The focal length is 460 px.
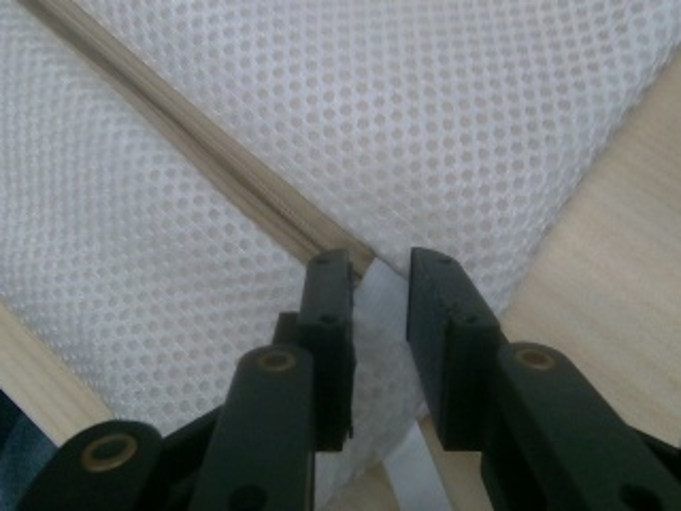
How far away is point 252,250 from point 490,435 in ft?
0.189

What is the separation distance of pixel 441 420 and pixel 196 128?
95mm

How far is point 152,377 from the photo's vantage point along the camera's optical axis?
0.317 ft

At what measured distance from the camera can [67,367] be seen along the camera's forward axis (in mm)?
126

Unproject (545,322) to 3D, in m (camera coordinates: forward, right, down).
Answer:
(0.112, 0.050, 0.016)

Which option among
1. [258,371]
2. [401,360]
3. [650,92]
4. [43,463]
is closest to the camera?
[258,371]

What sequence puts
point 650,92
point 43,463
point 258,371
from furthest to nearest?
1. point 43,463
2. point 650,92
3. point 258,371

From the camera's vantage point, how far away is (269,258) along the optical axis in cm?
9.7

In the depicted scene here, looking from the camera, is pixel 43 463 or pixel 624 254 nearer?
pixel 624 254

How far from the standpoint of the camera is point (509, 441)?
0.201ft

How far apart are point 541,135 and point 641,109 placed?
40 mm

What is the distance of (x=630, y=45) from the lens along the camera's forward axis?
0.109m

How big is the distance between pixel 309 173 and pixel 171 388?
55 millimetres

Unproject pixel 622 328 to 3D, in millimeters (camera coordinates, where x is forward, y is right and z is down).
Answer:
(110, 67, 17)

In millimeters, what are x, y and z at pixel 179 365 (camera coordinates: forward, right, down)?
(96, -34, 23)

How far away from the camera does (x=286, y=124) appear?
4.60 inches

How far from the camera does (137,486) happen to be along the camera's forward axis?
51 millimetres

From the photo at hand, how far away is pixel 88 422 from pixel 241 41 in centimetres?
11.0

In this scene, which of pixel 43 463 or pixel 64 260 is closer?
pixel 64 260

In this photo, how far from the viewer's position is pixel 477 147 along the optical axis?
0.095 metres

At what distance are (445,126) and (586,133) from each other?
0.093ft

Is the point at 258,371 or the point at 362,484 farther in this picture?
the point at 362,484

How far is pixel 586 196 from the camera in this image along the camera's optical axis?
11.3cm
